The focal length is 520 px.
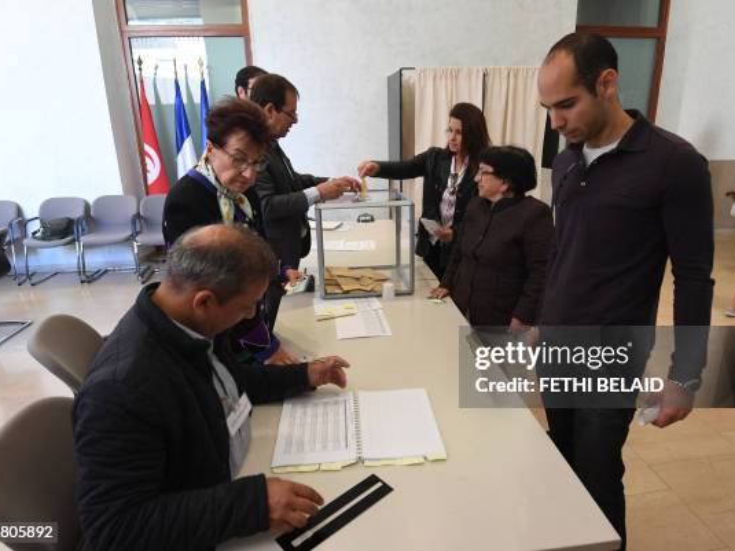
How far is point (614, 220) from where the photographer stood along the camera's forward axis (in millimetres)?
1280

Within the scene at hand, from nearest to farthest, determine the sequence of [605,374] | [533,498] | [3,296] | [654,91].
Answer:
[533,498] < [605,374] < [3,296] < [654,91]

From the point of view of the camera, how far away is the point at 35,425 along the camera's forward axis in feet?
3.90

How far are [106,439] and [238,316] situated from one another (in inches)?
11.9

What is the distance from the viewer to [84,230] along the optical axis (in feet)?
16.7

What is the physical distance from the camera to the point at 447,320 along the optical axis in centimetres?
189

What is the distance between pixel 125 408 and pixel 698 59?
6.93 m

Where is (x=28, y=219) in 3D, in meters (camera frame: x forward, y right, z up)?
(5.16, -3.29, 0.55)

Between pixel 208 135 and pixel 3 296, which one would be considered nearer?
pixel 208 135

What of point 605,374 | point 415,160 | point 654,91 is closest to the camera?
point 605,374

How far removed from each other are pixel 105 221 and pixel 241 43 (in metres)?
2.22

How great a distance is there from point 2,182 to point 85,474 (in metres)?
5.35

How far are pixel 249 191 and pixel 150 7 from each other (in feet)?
14.3

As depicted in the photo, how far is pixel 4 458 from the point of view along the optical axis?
42.1 inches

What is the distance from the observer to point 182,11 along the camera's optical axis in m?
5.20

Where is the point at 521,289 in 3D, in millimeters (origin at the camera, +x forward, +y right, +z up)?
(2046, 612, -55)

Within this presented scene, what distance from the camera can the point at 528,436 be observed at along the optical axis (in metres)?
1.21

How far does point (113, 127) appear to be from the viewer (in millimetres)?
5066

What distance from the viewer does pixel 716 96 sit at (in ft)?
18.9

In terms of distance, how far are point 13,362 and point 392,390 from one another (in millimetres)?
3105

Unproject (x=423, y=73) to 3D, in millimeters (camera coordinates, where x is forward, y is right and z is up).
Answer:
(4826, 527, 1878)

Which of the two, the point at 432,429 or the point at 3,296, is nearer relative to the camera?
the point at 432,429

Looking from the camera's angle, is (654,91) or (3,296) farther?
(654,91)
